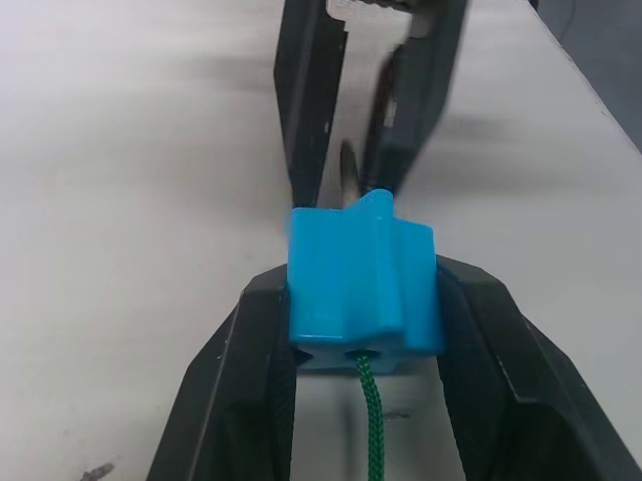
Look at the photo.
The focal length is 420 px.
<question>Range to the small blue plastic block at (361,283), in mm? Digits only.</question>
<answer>78</answer>
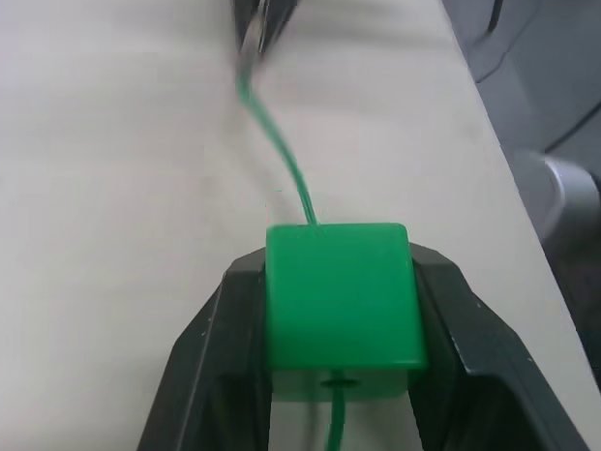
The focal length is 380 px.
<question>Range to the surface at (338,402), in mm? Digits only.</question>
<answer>83</answer>
